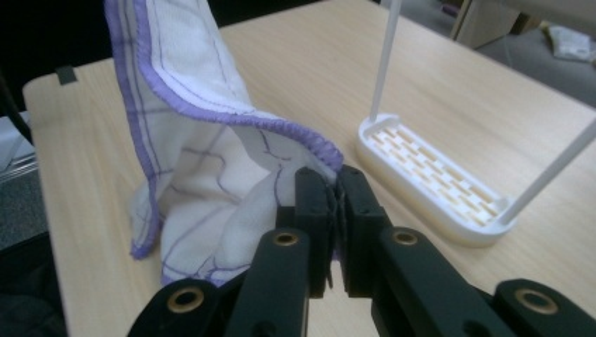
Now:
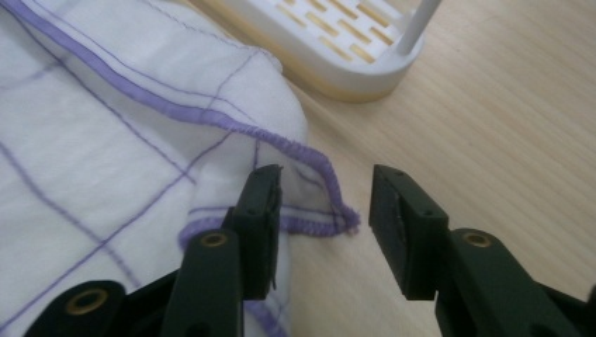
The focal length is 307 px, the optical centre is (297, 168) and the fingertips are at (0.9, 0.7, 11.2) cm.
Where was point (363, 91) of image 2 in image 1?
[474, 241]
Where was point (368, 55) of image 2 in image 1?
[479, 220]
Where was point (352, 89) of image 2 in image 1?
[467, 238]
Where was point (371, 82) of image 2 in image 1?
[481, 237]
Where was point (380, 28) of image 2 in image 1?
[485, 203]
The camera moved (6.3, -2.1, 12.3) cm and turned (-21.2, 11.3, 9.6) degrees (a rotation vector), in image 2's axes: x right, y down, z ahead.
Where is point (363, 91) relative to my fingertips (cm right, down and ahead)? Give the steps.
Same point in image 1: (474, 241)
Lens distortion: small, but the point shifts too little to triangulate reliably
Depth by eye ≈ 15.7 cm
Right of the camera = (x − centre x) × depth / focal length = (363 − 297) × 15.7 / 307 = 3.4 cm
Down from the camera = (y − centre y) × depth / focal length = (91 − 168) × 15.7 / 307 = -3.9 cm
From the fingertips = (right, down, depth) − fingertips = (3.4, -3.9, 15.7) − (0.9, 0.7, 11.2) = (2.5, -4.6, 4.5) cm
Would closing now pinch that exact spot? no
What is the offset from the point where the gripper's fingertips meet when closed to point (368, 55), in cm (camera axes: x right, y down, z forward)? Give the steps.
Same point in image 1: (479, 220)
Lens distortion: small, but the point shifts too little to triangulate reliably
Depth by eye ≈ 16.5 cm
Right of the camera = (x − centre x) × depth / focal length = (368 − 297) × 16.5 / 307 = 3.8 cm
Down from the camera = (y − centre y) × depth / focal length = (55 − 168) × 16.5 / 307 = -6.1 cm
From the fingertips = (right, down, depth) − fingertips = (3.8, -6.1, 16.5) − (0.9, 0.7, 11.2) = (2.9, -6.8, 5.3) cm
Would closing now pinch that exact spot? no
